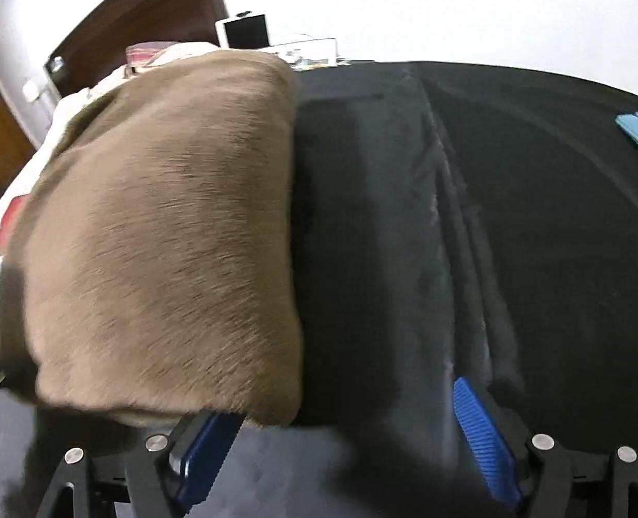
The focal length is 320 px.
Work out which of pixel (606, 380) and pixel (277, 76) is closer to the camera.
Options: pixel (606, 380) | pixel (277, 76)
pixel (606, 380)
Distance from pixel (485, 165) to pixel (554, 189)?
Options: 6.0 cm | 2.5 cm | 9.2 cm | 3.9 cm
6.0 cm
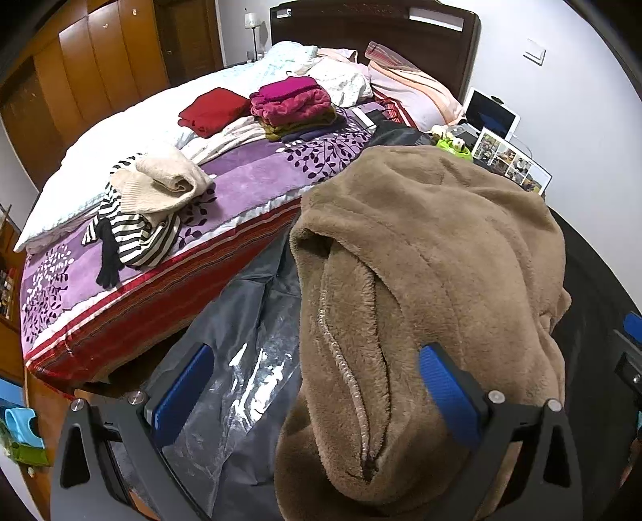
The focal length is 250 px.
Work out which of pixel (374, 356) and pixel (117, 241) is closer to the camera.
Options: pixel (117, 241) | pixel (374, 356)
pixel (374, 356)
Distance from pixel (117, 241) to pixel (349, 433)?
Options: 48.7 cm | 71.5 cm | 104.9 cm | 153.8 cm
71.5 cm
